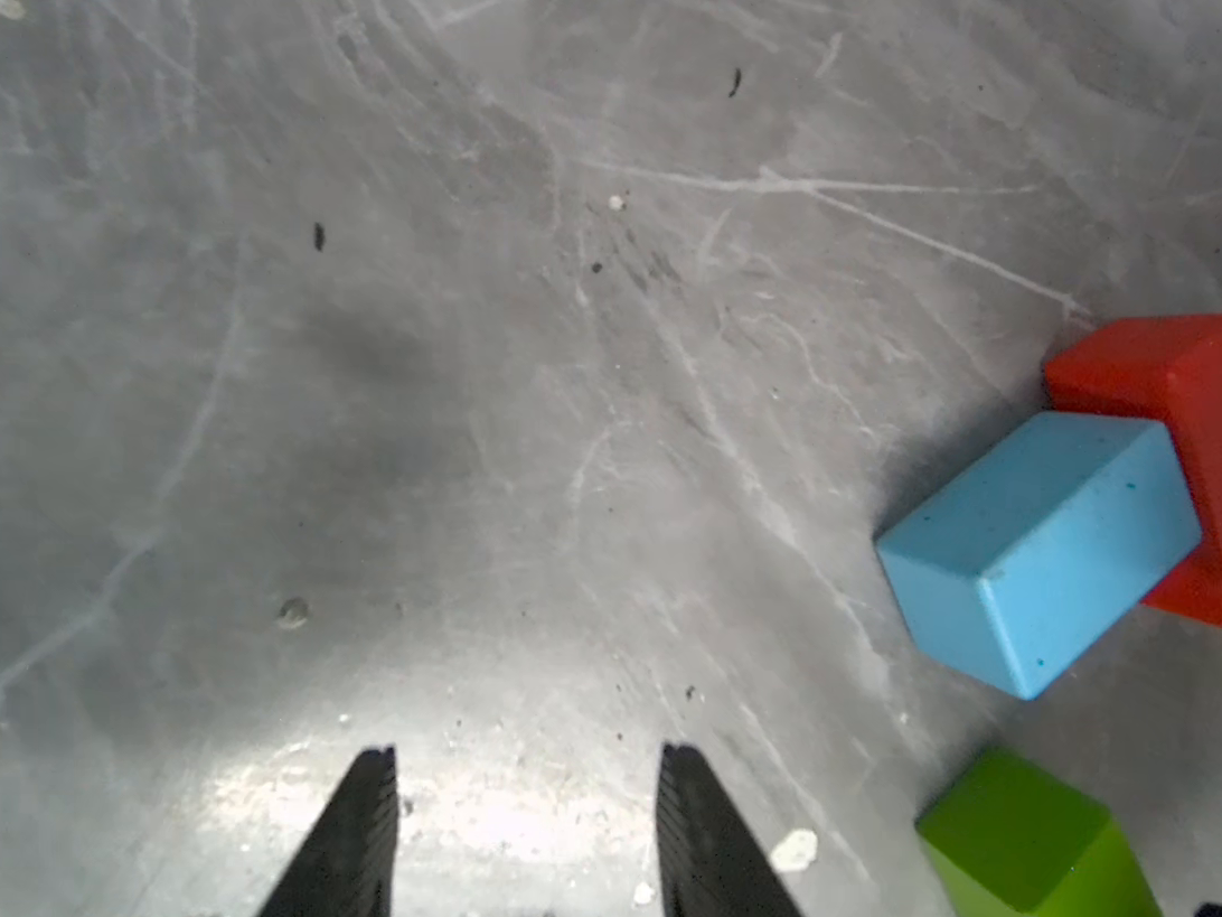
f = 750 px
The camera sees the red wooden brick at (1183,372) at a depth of 15.8 centimeters.
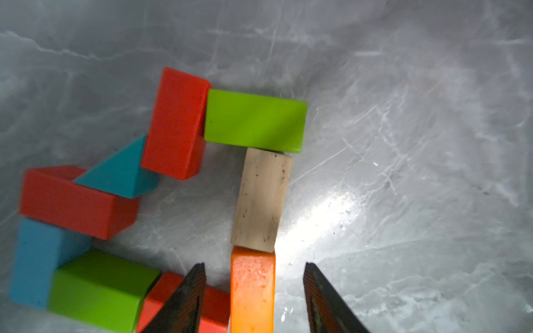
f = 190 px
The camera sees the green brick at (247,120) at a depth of 11.1 centimeters.
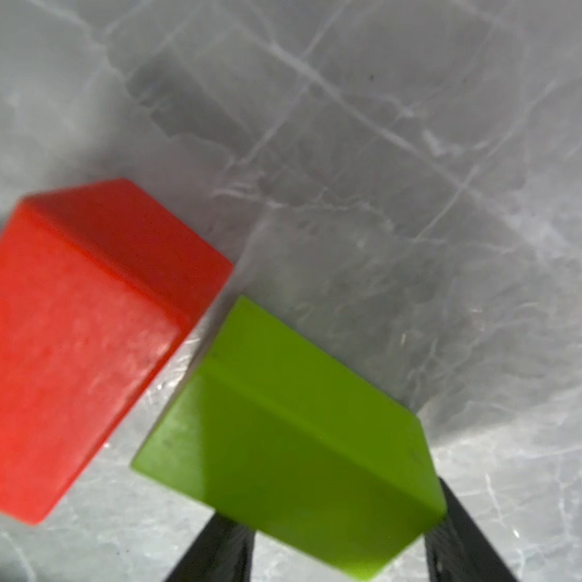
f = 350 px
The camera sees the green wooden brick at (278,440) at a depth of 6.7 centimeters.
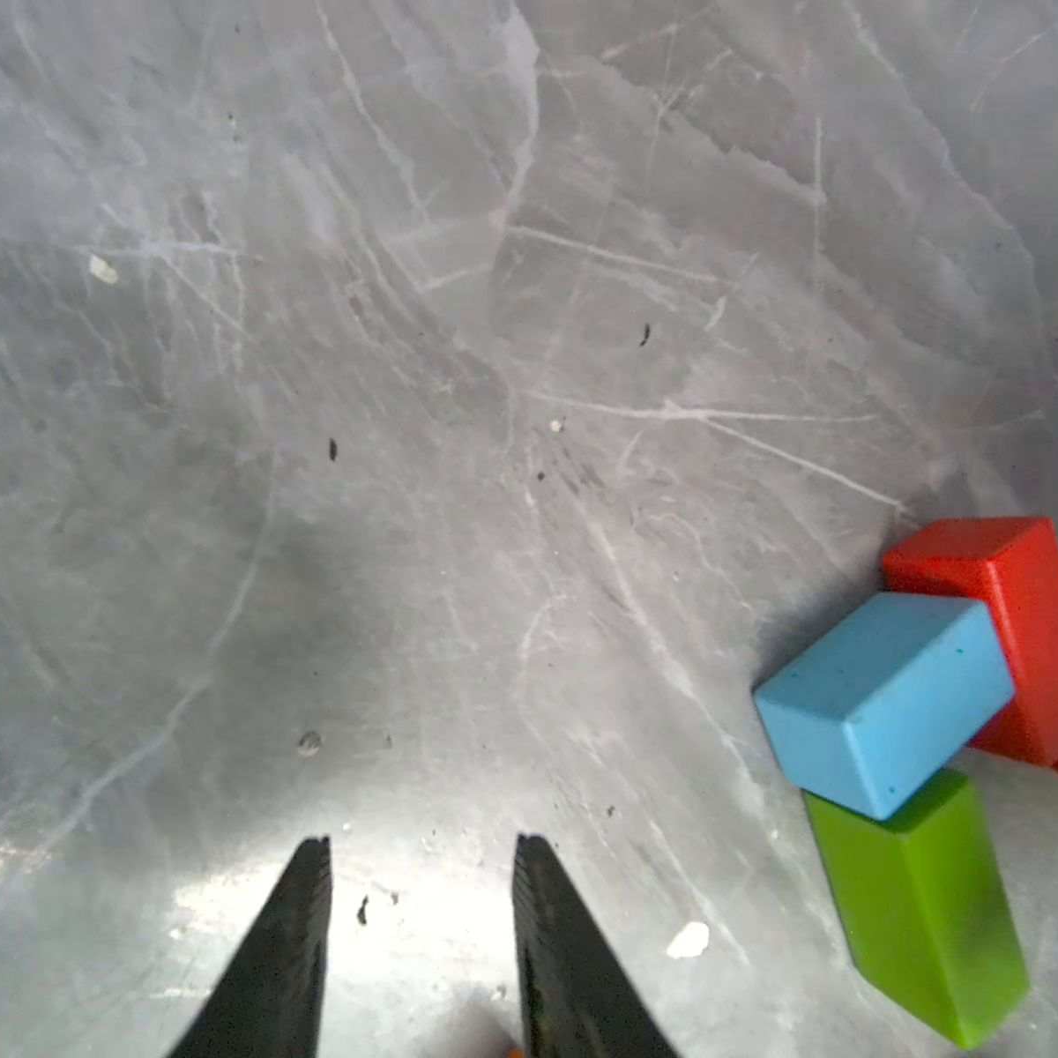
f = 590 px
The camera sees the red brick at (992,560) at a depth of 15.8 centimeters.
